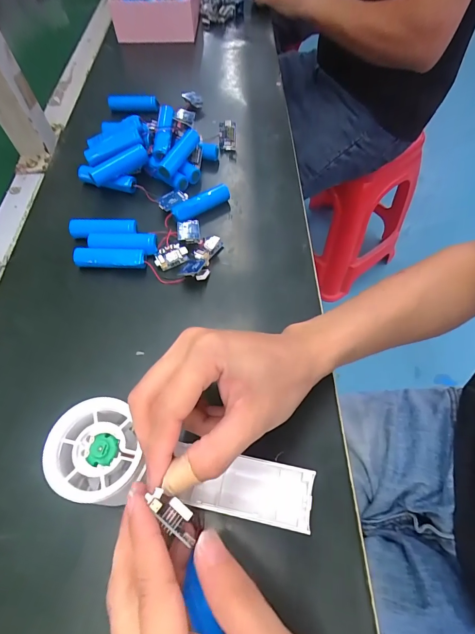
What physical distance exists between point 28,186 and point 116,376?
0.272 metres

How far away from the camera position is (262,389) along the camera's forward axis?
0.200 meters

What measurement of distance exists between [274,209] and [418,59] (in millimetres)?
453

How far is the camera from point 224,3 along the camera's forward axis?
618 millimetres

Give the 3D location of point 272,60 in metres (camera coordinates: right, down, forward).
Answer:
(0.059, -0.427, 0.579)

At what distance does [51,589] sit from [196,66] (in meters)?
0.762

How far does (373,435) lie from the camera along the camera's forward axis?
0.384 meters

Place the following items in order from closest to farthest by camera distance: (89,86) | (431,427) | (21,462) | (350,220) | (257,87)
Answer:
(21,462), (431,427), (89,86), (257,87), (350,220)

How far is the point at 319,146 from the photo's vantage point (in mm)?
730

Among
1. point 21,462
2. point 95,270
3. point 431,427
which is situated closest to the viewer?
point 21,462

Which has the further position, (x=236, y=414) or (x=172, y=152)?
(x=172, y=152)

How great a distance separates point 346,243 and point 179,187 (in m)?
0.742

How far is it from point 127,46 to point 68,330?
1.834ft

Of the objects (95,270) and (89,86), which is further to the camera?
(89,86)

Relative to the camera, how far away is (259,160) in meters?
0.428

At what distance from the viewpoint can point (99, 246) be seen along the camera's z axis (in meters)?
0.337

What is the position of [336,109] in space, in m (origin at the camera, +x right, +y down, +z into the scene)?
(0.205, -0.428, 0.718)

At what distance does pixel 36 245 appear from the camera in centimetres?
36.1

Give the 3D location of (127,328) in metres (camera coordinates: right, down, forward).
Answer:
(-0.098, 0.011, 0.309)

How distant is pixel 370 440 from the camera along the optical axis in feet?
1.249

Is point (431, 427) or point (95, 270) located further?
point (431, 427)

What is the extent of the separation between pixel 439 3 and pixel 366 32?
10.8cm

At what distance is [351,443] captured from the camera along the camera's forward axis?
0.377 meters
